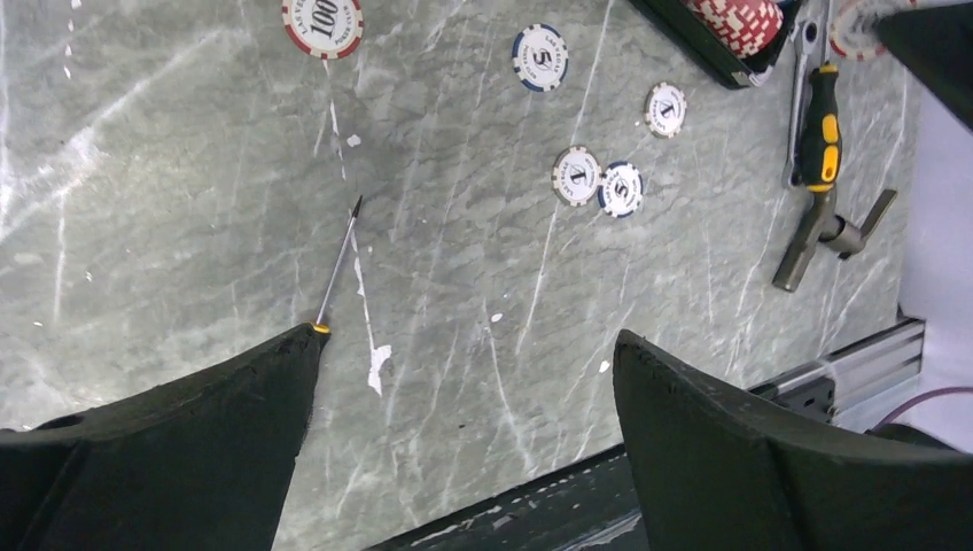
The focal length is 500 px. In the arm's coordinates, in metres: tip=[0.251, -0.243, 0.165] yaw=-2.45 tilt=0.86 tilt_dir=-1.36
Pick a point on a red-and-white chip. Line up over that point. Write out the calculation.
Red-and-white chip: at (745, 22)
Spot straight below the gripper: (348, 271)
Error right in the image ≈ 0.251 m
Error up in the image ≈ 0.160 m
Image right, in the arm's axes = (cos(yaw), sin(yaw)) = (cos(-2.45), sin(-2.45)) = (-0.770, -0.638)
Image up, in the arm's axes = (-sin(yaw), cos(yaw)) = (0.638, -0.770)
Move = error right × image right + error up × image up = 0.251 × (-0.770, -0.638) + 0.160 × (0.638, -0.770) = (-0.091, -0.283) m
Goal = tip + move = (0.251, -0.243) + (-0.091, -0.283) = (0.160, -0.526) m
Distance to move = √((-0.091)² + (-0.283)²) = 0.297 m
Lined up before moving (within 0.02 m)? 0.297 ≥ 0.02, so no
